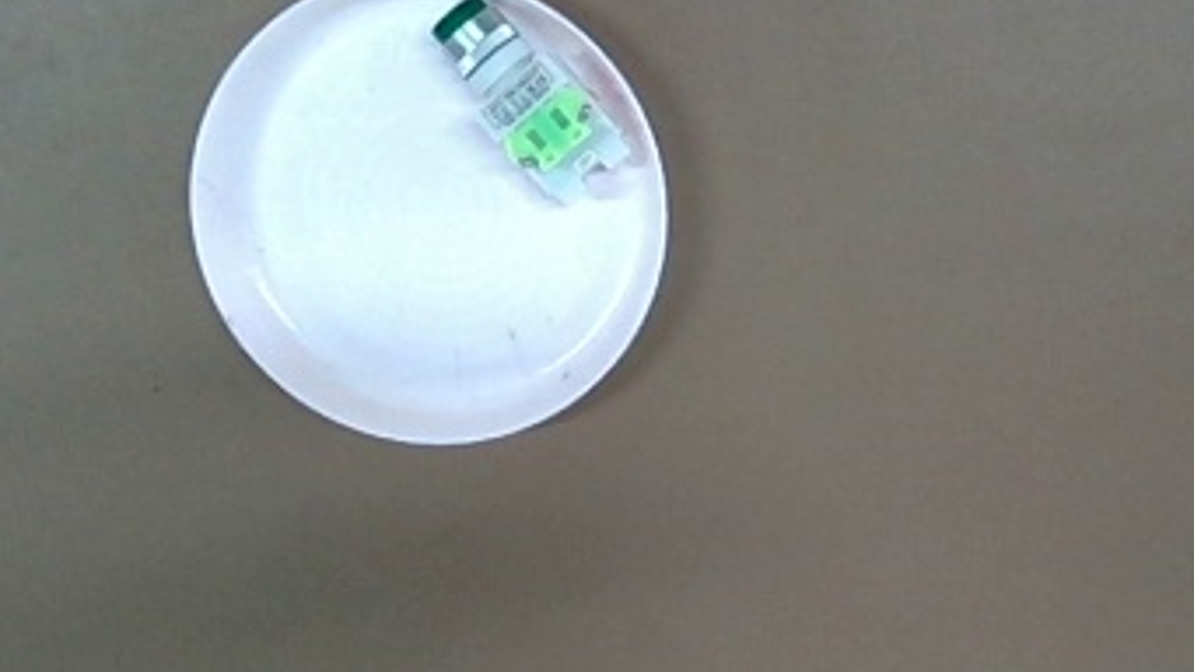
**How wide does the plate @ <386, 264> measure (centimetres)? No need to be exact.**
19 centimetres

